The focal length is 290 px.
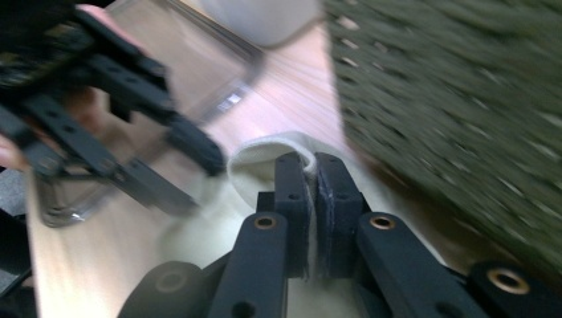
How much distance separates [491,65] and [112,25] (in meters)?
0.188

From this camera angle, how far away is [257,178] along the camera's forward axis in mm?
140

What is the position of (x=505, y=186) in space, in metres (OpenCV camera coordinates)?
(0.075, 0.009, 0.094)

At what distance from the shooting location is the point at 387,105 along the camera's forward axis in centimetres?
11.7

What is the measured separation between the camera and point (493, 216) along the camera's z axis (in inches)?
4.26

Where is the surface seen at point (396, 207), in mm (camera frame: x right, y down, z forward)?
(57, 23, 139)

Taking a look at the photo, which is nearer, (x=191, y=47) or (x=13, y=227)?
(x=191, y=47)

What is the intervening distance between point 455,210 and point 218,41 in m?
0.234

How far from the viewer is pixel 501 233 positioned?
11.1 cm

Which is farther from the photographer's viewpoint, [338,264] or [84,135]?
[84,135]

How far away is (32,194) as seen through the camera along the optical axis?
0.729ft

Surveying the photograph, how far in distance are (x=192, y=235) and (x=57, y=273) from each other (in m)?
0.094

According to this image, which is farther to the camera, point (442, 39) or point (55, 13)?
point (55, 13)

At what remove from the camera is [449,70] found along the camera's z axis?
8.3 cm

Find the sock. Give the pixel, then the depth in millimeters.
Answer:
(265, 155), 134 millimeters

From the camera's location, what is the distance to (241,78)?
225mm

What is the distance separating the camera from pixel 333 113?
0.597 ft

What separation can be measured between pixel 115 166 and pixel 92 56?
66 mm
